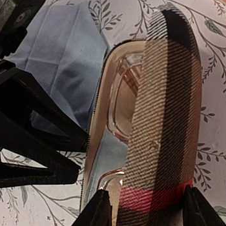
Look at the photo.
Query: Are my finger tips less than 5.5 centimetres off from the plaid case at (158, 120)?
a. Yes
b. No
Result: a. Yes
